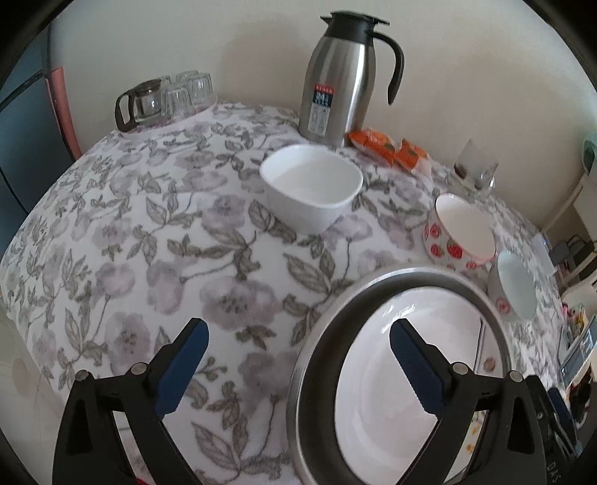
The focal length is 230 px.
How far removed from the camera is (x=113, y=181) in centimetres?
28.9

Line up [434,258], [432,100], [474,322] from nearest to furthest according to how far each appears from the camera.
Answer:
1. [474,322]
2. [434,258]
3. [432,100]

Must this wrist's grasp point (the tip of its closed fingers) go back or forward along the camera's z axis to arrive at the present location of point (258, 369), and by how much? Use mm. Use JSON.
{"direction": "forward", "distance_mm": 51}

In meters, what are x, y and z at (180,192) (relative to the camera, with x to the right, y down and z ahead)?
(-0.165, -0.091, 0.283)

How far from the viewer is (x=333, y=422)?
115mm

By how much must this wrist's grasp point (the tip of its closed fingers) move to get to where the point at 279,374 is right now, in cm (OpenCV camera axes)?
(-1.6, 6.8, 5.1)

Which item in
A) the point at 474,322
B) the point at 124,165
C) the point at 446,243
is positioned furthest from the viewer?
the point at 124,165

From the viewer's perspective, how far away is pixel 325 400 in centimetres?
12.3

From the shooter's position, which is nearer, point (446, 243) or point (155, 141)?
point (446, 243)

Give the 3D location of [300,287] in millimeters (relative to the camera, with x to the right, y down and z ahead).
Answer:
(3, 31, 231)

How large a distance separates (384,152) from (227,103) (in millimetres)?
417

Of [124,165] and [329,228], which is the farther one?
[124,165]

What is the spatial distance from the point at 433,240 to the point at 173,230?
0.322 meters

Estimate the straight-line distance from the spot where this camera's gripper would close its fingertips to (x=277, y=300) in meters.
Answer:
0.092

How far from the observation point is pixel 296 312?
0.215 meters

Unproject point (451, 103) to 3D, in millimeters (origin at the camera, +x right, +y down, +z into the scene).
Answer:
(350, -349, 343)

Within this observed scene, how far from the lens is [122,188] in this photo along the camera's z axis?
0.281 metres

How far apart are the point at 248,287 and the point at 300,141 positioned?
29.8cm

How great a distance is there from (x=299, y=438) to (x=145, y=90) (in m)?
0.637

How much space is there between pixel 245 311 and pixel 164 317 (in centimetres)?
8.4

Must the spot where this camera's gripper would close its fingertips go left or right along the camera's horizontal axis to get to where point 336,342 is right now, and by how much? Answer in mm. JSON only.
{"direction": "right", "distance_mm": 26}

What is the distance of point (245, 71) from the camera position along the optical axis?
433 millimetres

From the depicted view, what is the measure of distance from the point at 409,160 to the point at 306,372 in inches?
15.17

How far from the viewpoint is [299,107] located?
1.579ft

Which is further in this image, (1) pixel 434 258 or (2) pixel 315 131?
(2) pixel 315 131

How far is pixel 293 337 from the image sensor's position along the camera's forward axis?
7.94 inches

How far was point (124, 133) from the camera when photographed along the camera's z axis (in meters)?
0.366
